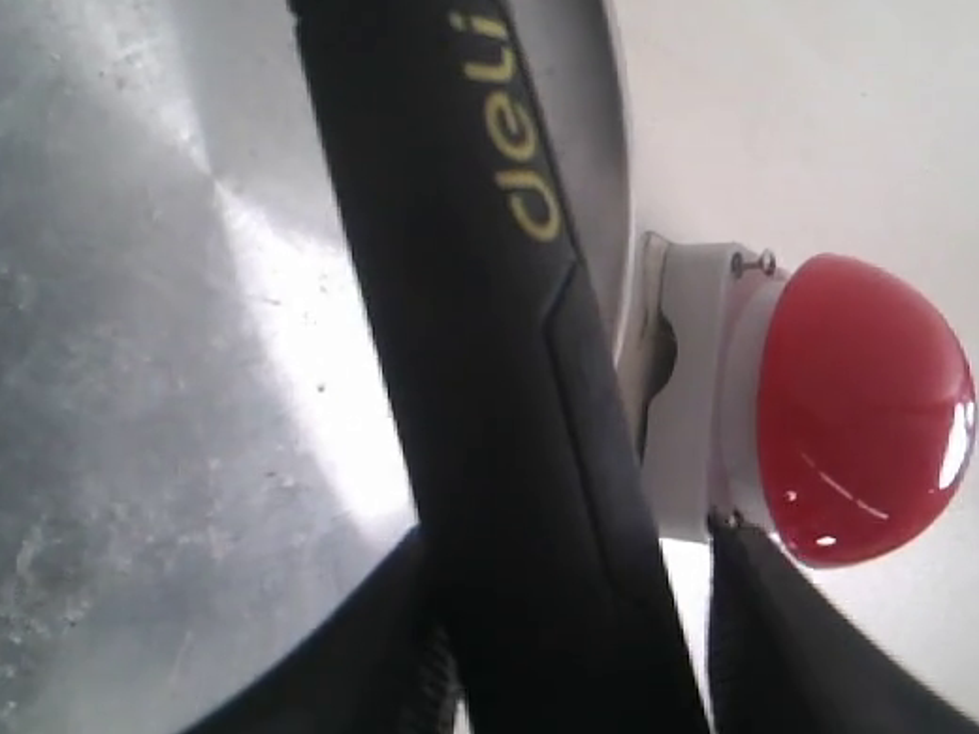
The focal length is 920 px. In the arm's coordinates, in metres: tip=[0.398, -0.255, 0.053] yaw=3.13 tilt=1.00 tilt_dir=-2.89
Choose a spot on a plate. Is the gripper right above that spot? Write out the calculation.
Plate: at (157, 407)
Where the gripper would land: (267, 505)
Error right in the picture ~ -0.017 m
Error up in the picture ~ 0.019 m
Picture right, in the arm's axes = (cos(yaw), sin(yaw)) = (cos(3.13), sin(3.13)) = (-1.000, 0.012)
Picture up, in the arm's axes = (-sin(yaw), cos(yaw)) = (-0.012, -1.000)
Move = error right * picture right + error up * picture up = -0.017 * (-1.000, 0.012) + 0.019 * (-0.012, -1.000) = (0.017, -0.019) m
New position = tip + move = (0.398, -0.255) + (0.017, -0.019) = (0.415, -0.274) m
Distance to move = sqrt(0.017**2 + (-0.019)**2) = 0.025 m
Lined up (within 0.02 m)? 0.025 >= 0.02, so no
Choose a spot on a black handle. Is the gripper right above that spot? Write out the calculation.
Black handle: at (492, 311)
Where the gripper would land: (267, 505)
Error right in the picture ~ -0.025 m, after correcting for the viewing angle (in raw pixels, the point is right of the landing spot)
Error up in the picture ~ 0.039 m
Picture right, in the arm's axes = (cos(yaw), sin(yaw)) = (cos(3.13), sin(3.13)) = (-1.000, 0.012)
Picture up, in the arm's axes = (-sin(yaw), cos(yaw)) = (-0.012, -1.000)
Move = error right * picture right + error up * picture up = -0.025 * (-1.000, 0.012) + 0.039 * (-0.012, -1.000) = (0.025, -0.039) m
New position = tip + move = (0.398, -0.255) + (0.025, -0.039) = (0.423, -0.294) m
Distance to move = sqrt(0.025**2 + (-0.039)**2) = 0.046 m
Lined up (within 0.02 m)? 0.046 >= 0.02, so no
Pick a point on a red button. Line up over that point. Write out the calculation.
Red button: at (863, 407)
Where the gripper would land: (267, 505)
Error right in the picture ~ 0.135 m
Error up in the picture ~ 0.000 m
Picture right, in the arm's axes = (cos(yaw), sin(yaw)) = (cos(3.13), sin(3.13)) = (-1.000, 0.012)
Picture up, in the arm's axes = (-sin(yaw), cos(yaw)) = (-0.012, -1.000)
Move = error right * picture right + error up * picture up = 0.135 * (-1.000, 0.012) + 0.000 * (-0.012, -1.000) = (-0.135, 0.002) m
New position = tip + move = (0.398, -0.255) + (-0.135, 0.002) = (0.263, -0.253) m
Distance to move = sqrt((-0.135)**2 + 0.002**2) = 0.135 m
Lined up to begin with (within 0.02 m)? 0.135 >= 0.02, so no
